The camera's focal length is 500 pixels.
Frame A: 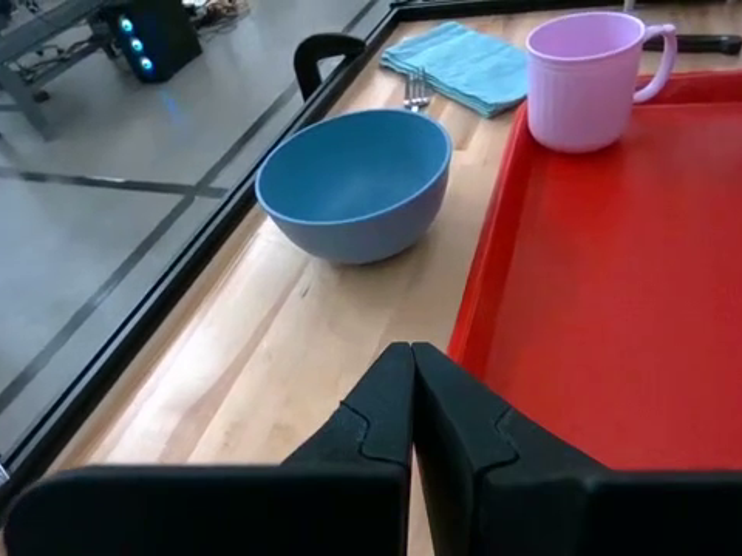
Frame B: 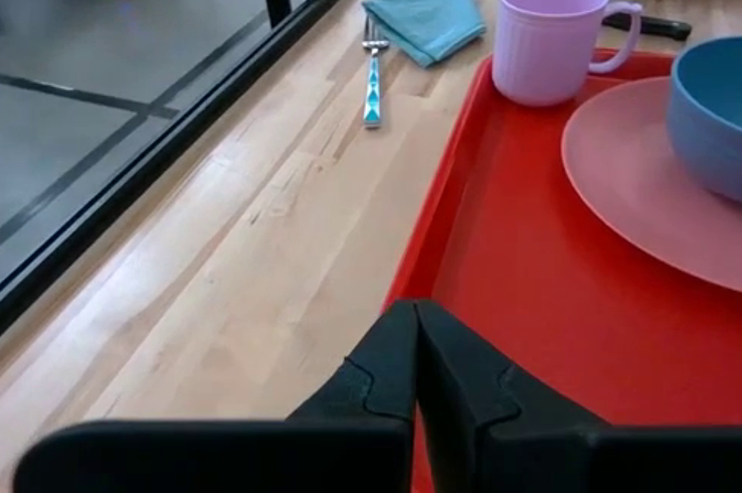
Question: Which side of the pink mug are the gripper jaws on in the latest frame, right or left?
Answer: left

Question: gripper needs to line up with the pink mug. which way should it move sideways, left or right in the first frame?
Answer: right

